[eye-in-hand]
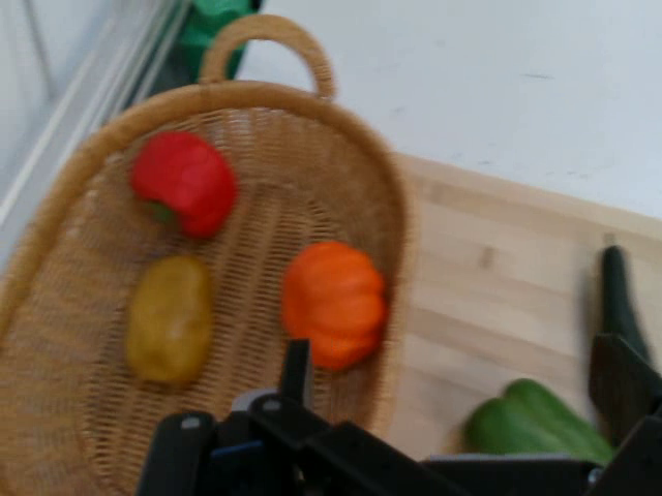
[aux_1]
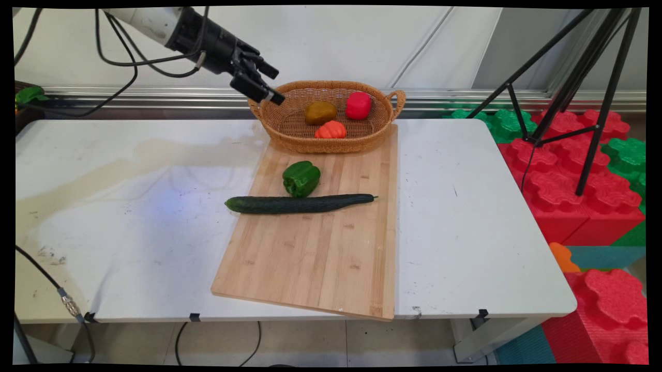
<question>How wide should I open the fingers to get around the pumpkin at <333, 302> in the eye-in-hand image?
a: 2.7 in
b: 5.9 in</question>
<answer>a</answer>
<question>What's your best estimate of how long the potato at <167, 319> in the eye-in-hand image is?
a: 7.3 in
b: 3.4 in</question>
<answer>b</answer>
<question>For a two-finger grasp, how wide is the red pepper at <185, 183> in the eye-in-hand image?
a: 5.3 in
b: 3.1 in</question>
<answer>b</answer>
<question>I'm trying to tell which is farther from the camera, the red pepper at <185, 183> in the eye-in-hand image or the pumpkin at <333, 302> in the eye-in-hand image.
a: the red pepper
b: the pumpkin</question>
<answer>a</answer>
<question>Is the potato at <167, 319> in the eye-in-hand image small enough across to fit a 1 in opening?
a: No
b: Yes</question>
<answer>a</answer>
